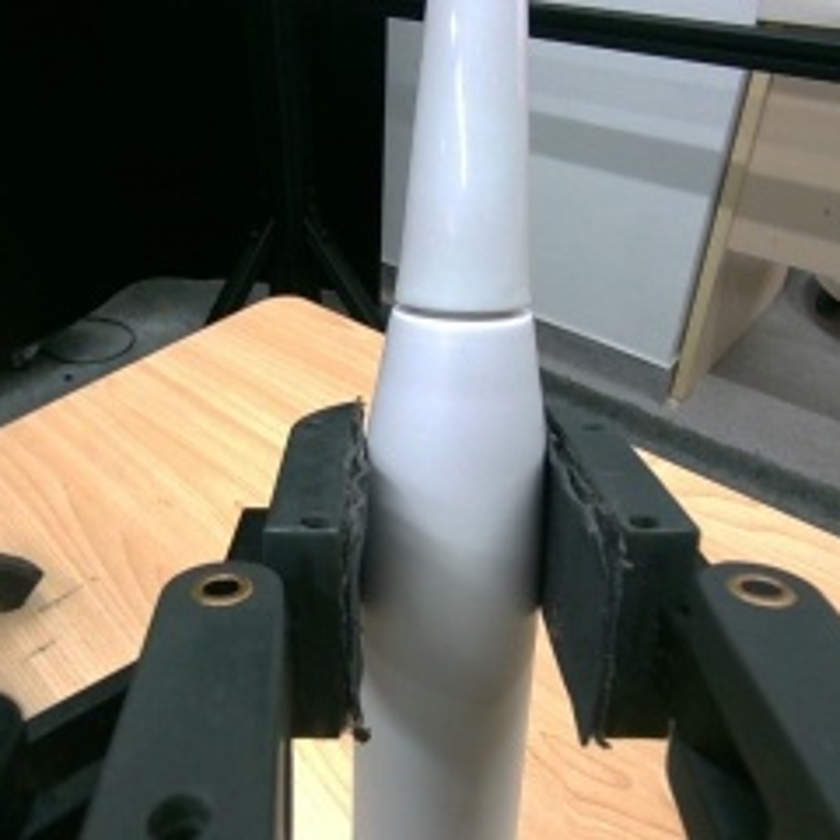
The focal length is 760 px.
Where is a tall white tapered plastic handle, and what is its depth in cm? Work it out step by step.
Pixel: (460, 404)
Edges: (373, 417), (540, 424)
Size in the image = √((540 − 373)² + (424 − 417)²) = 167 px
Actual size ≈ 2.0 cm
Distance from the camera = focal length × actual size / size in the image = 760 × 2.0 / 167 = 9.1 cm
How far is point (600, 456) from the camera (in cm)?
8.7
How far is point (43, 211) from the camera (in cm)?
143.4
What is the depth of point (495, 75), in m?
0.081
